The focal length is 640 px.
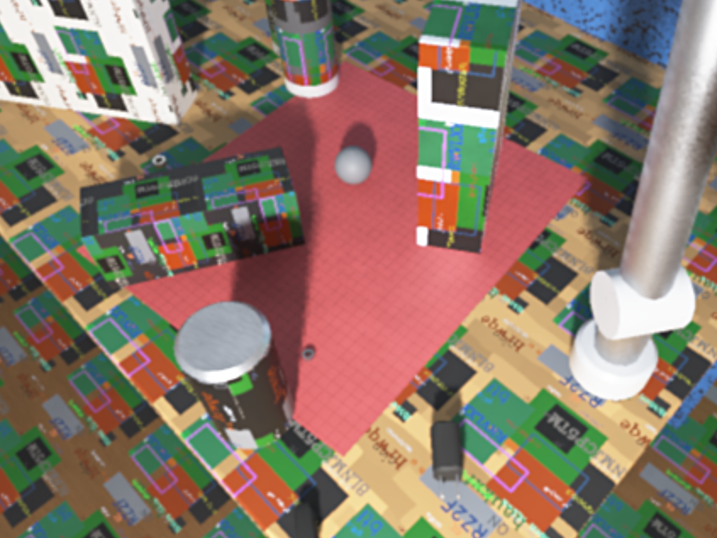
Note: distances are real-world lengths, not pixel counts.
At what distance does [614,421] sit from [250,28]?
0.710m

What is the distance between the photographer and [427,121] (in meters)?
0.534

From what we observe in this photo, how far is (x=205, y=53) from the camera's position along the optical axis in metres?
0.889

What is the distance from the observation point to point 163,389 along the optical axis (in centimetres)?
57.3

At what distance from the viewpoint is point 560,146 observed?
736 mm

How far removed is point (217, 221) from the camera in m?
0.613

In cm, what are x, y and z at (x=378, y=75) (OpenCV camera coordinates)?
(2.8, -24.7, 84.0)

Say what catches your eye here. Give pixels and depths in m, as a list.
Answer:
- bottle [300, 2]: 0.724 m
- box [190, 218]: 0.601 m
- plug [446, 453]: 0.486 m
- ball [353, 165]: 0.687 m

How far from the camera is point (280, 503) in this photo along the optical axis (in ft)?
1.644

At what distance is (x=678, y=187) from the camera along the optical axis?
15.26 inches

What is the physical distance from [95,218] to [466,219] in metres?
0.337

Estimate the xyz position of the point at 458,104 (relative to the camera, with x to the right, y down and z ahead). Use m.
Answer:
(0.080, -0.130, 0.512)

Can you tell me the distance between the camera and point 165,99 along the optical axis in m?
0.770
